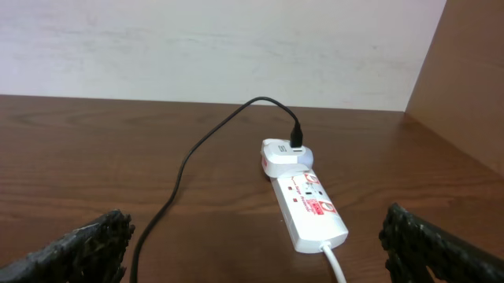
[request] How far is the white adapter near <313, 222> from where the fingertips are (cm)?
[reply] 21.4
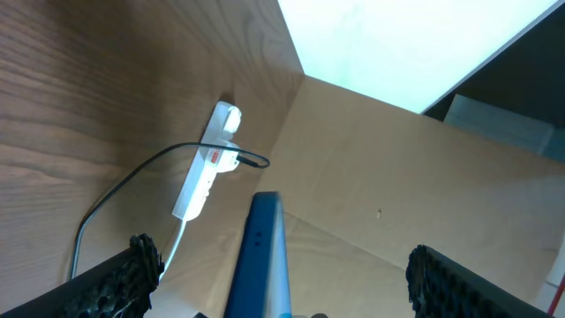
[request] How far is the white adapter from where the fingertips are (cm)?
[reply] 36.8
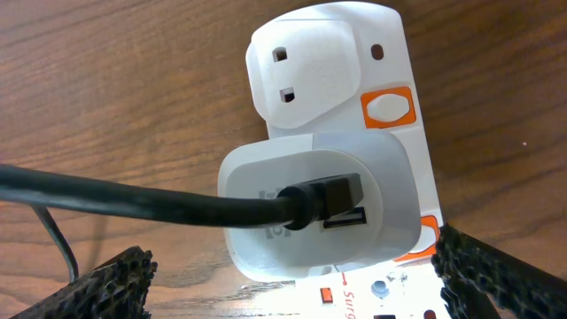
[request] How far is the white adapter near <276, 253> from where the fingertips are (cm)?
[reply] 0.3
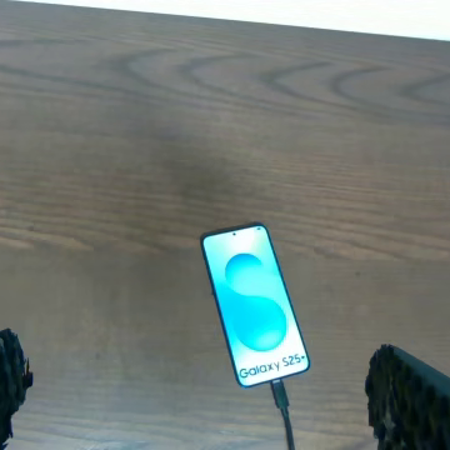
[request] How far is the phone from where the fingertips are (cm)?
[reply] 33.4
